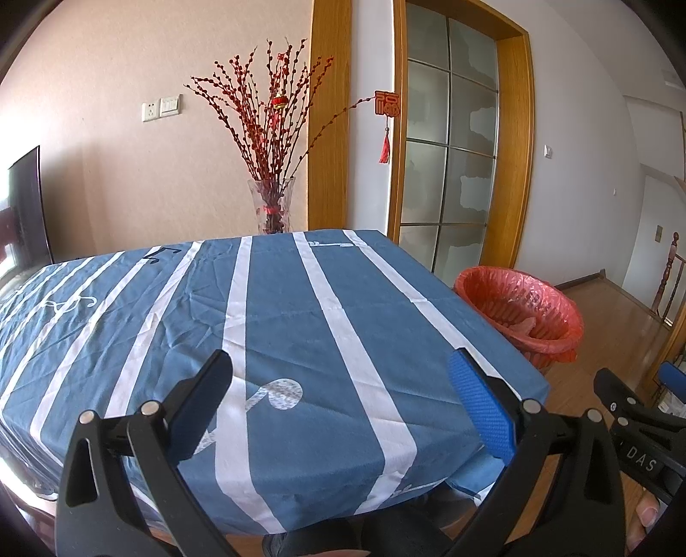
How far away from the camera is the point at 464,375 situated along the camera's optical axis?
3.78 inches

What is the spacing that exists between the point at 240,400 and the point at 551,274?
2494mm

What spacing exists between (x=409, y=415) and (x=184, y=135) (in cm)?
107.9

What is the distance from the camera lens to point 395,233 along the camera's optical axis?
1166 mm

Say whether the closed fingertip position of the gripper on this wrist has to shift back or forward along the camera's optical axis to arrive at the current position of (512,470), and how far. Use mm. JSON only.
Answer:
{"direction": "back", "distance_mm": 90}

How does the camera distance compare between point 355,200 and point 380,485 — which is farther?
point 355,200

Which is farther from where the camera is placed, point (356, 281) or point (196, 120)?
point (196, 120)

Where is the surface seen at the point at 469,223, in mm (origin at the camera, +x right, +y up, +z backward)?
(886, 392, -1637)

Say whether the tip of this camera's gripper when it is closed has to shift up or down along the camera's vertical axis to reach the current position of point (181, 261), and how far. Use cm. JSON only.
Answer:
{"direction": "up", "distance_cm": 7.5}

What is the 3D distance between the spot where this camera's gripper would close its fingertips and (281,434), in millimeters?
115

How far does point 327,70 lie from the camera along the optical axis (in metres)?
0.772

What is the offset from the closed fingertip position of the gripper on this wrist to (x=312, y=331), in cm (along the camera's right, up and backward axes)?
(-3.4, -2.7, -18.0)

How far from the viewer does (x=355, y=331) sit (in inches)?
12.33

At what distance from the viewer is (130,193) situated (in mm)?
771

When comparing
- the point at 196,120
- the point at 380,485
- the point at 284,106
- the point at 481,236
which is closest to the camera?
the point at 380,485

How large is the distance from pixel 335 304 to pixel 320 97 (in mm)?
857

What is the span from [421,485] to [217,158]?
1.081 meters

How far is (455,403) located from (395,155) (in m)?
1.031

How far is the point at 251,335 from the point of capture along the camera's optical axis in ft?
0.974

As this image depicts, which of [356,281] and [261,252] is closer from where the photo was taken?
[356,281]

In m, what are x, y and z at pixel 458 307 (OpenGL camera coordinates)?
(0.176, -0.041, -0.366)

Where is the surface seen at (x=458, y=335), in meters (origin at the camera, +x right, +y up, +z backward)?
(0.149, -0.070, -0.305)

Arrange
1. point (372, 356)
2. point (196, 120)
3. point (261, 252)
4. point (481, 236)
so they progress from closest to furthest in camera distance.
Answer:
point (372, 356)
point (261, 252)
point (196, 120)
point (481, 236)

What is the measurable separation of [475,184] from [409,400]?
1.712m

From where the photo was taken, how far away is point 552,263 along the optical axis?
171.0 centimetres

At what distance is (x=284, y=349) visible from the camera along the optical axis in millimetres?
278

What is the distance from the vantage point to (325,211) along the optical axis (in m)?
1.035
